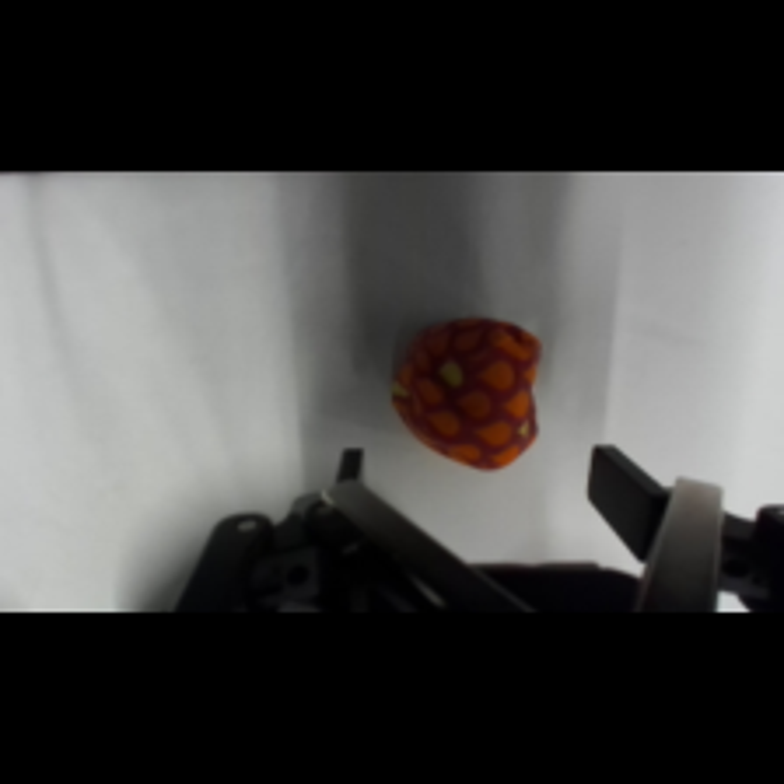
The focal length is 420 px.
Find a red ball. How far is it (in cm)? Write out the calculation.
Position in the image: (467, 390)
Edges: (465, 320), (465, 463)
Span in pixels = 463 - 320 = 143 px
Real span ≈ 5.8 cm
Distance = focal length * real span / span in pixels = 420 * 5.8 / 143 = 17.0 cm
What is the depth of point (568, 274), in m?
0.203
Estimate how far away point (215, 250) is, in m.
0.193
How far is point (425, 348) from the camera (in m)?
0.172
